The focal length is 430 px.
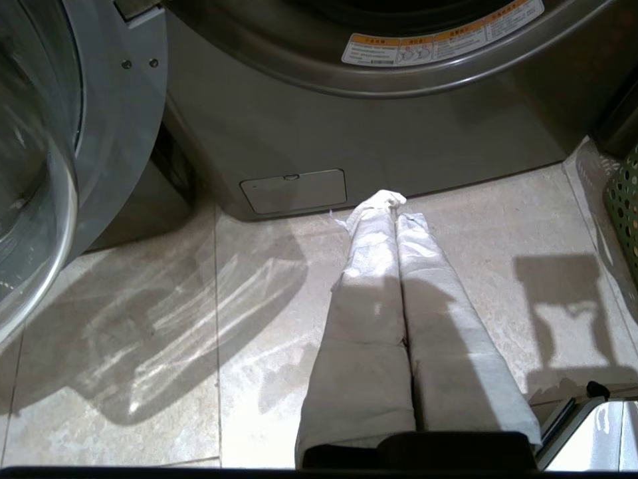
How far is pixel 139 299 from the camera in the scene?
0.765m

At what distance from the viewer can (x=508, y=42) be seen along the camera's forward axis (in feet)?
1.657

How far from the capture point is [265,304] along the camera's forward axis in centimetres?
73.5

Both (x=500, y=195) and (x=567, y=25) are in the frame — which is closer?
(x=567, y=25)

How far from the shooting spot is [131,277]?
2.571 feet

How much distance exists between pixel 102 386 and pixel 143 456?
0.133 metres

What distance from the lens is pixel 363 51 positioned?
49.9 cm

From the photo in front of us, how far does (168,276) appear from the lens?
776 millimetres

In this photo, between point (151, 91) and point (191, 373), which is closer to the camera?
point (151, 91)

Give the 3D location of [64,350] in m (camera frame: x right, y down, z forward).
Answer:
(-0.420, 0.185, 0.745)

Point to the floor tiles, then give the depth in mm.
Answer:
(127, 320), 752 mm

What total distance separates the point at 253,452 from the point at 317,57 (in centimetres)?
55.2

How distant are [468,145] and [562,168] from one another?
0.255 meters

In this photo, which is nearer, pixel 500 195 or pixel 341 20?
pixel 341 20

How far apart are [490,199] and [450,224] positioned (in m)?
0.093

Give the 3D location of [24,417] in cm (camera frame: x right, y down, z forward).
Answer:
(-46.2, 28.0, 71.0)

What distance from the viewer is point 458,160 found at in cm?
68.6

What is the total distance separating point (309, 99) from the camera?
1.715 ft
